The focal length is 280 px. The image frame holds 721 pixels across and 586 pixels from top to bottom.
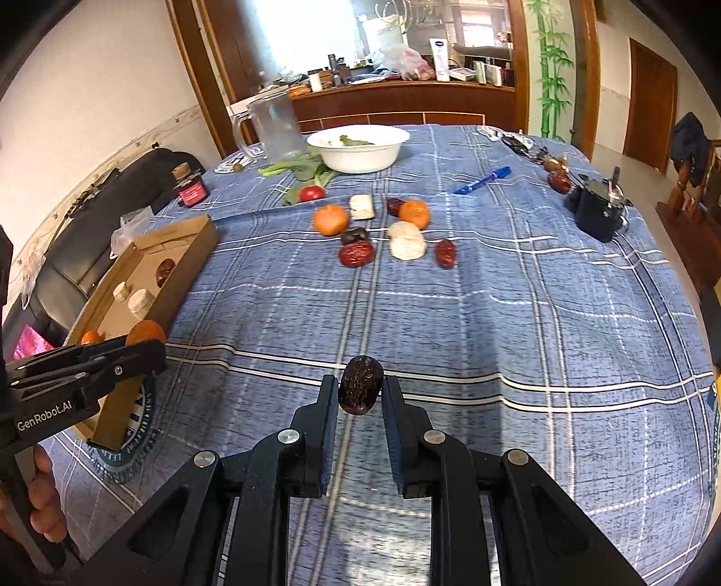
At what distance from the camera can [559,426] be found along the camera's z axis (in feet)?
0.423

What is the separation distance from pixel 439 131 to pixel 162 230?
0.529 m

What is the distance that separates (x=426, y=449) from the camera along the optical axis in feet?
0.243

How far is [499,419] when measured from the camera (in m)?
0.142

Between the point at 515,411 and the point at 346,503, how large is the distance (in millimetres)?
115

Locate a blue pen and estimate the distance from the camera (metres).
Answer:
(476, 185), 0.303 metres

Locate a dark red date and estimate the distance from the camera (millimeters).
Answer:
(359,384), 116 millimeters

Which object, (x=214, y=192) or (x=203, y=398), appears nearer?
(x=203, y=398)

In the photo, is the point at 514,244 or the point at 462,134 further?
the point at 462,134

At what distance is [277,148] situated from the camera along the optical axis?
1.385ft

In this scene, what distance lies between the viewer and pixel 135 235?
2.184ft

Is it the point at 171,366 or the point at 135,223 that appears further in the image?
the point at 135,223

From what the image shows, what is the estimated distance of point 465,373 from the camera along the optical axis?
167 mm

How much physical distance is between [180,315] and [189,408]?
0.385ft

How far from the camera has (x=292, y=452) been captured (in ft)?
0.238

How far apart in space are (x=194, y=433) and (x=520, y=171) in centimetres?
49.6

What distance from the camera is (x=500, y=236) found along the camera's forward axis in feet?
0.795

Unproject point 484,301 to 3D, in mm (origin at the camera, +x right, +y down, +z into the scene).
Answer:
(99, -7, 198)

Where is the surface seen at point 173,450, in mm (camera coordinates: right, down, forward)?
(-143, 109, 161)
